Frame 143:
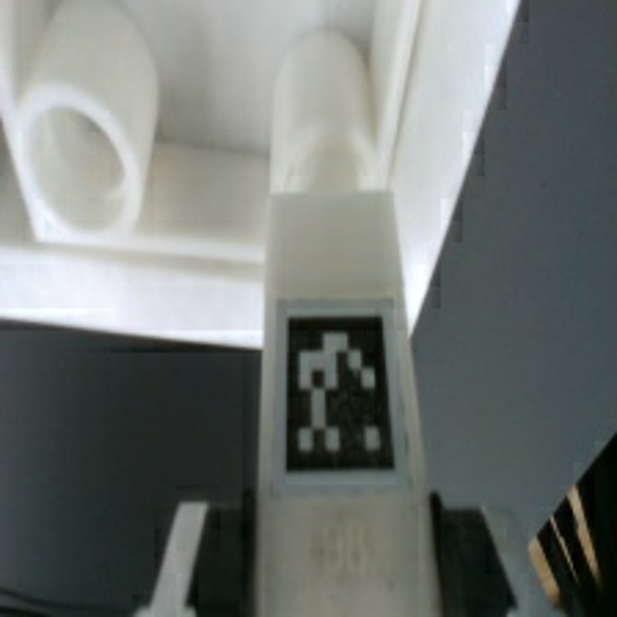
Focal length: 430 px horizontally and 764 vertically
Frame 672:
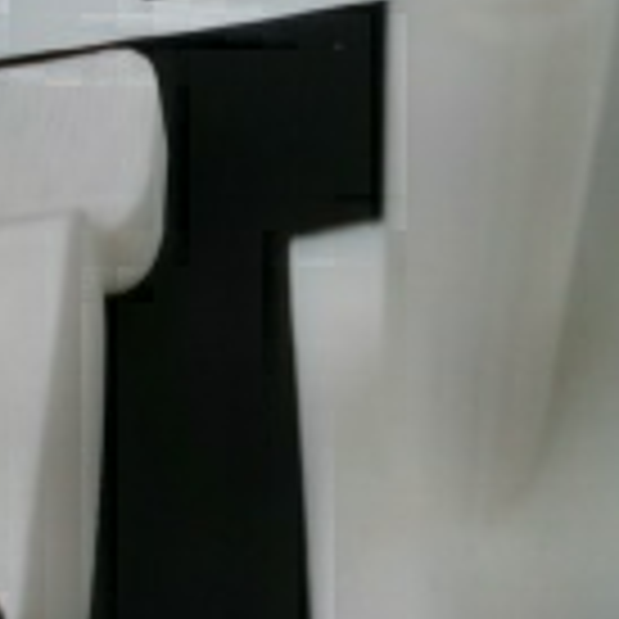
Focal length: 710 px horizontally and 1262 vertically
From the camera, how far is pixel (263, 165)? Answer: roughly 18.6 centimetres
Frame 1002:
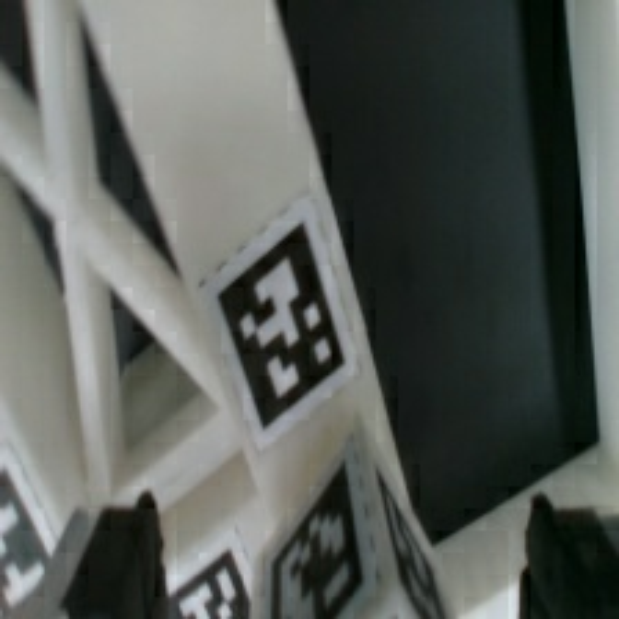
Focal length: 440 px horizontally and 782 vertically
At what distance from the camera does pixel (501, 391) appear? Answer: roughly 21.6 centimetres
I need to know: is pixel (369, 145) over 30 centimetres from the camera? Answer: no
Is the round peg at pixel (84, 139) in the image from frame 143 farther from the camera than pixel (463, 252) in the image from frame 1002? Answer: no
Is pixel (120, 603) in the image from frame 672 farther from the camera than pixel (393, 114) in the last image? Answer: no
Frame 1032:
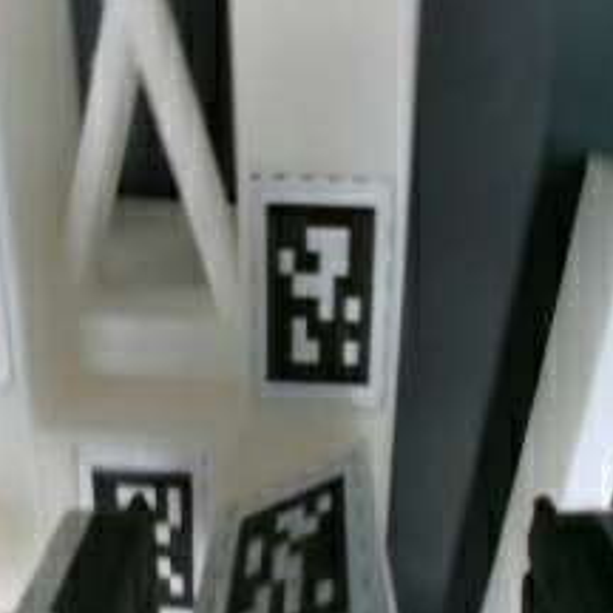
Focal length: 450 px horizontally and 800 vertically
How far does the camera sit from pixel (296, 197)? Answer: roughly 7.9 centimetres
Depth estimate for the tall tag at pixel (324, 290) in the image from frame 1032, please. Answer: roughly 8.2 centimetres
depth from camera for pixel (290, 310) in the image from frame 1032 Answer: roughly 8.3 centimetres
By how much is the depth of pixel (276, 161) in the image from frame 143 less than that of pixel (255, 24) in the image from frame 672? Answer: 8.0 centimetres
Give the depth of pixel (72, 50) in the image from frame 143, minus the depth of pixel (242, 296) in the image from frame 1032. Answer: 3.0 centimetres
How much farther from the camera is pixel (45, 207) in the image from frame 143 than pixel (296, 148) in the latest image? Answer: 4.7 centimetres
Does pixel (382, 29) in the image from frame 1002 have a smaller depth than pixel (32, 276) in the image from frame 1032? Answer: no
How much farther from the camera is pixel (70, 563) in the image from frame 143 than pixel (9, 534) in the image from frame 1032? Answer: 21.1 centimetres
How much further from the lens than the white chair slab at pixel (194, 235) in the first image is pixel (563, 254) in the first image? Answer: roughly 4.8 centimetres
